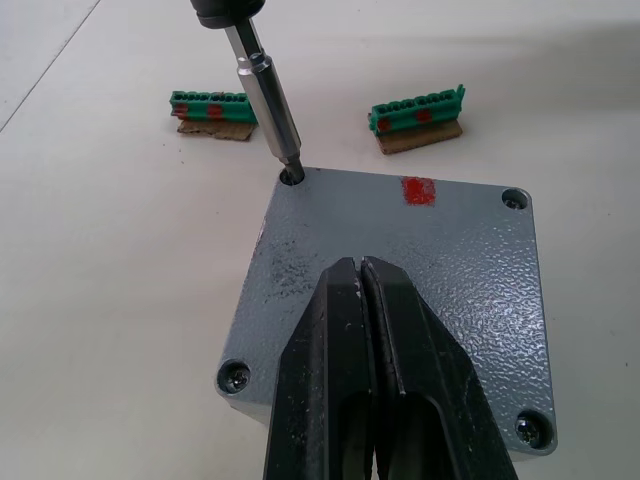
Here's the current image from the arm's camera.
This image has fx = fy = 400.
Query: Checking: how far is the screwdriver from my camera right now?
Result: 74 mm.
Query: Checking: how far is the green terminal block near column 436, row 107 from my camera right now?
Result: 176 mm.
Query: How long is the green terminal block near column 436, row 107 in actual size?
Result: 43 mm.
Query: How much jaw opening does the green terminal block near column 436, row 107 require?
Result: 12 mm.
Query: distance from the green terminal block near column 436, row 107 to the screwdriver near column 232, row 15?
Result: 123 mm.
